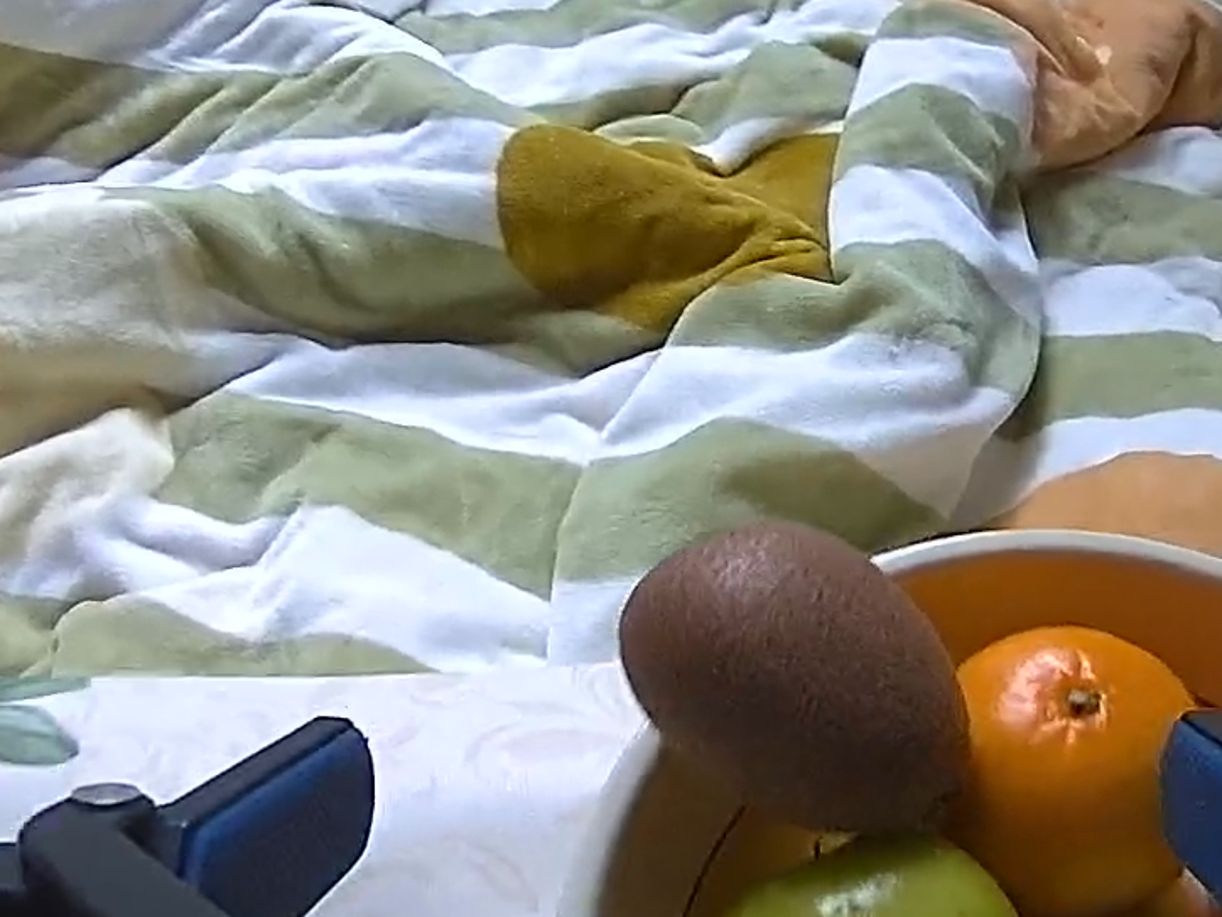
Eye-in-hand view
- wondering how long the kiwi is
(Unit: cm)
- I make the kiwi about 6.4 cm.
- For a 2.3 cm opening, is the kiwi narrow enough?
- Nope.
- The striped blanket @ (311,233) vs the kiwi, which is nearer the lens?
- The kiwi.
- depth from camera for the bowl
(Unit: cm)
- Maybe 21.9 cm.
